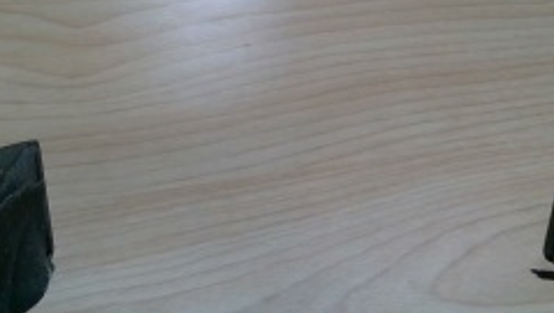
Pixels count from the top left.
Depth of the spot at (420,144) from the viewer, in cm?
Roughly 17.1 centimeters.

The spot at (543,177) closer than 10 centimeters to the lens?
Nope.

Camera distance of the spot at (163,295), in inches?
About 4.8 inches.

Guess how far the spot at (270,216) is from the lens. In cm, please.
It's 14.1 centimeters away.

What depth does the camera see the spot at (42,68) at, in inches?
The depth is 6.2 inches.

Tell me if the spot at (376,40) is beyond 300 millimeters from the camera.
Nope.

